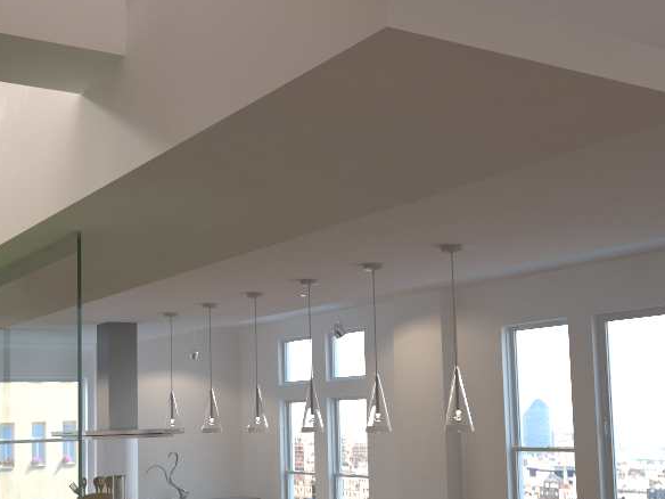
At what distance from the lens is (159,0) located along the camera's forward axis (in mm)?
2483

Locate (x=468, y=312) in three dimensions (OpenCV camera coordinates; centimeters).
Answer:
(117, 54, 862)

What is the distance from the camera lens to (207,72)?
224cm

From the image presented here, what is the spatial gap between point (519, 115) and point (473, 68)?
34 centimetres

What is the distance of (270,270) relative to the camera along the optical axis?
614 centimetres

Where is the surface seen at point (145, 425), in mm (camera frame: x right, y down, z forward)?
(-2096, 1968, 11207)

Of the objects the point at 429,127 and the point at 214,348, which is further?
the point at 214,348

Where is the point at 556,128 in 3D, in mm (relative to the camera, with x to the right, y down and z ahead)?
(505, -272, 2296)

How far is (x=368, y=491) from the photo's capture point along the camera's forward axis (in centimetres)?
979

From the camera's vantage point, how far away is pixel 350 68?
6.15 ft

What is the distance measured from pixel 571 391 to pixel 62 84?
574 centimetres

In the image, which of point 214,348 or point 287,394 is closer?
point 287,394

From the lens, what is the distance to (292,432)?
36.5 ft

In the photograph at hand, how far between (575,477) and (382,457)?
2.39m

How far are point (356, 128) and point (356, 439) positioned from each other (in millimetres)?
8121

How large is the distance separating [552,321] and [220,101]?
6.10 metres

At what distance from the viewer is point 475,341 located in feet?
28.0

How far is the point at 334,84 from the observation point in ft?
6.43

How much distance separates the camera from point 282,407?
1118cm

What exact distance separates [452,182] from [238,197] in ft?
2.01

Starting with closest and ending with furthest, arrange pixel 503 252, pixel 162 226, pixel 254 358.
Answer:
pixel 162 226, pixel 503 252, pixel 254 358

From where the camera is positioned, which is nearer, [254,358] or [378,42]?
[378,42]

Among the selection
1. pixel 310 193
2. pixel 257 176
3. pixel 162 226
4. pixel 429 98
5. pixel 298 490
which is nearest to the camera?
pixel 429 98
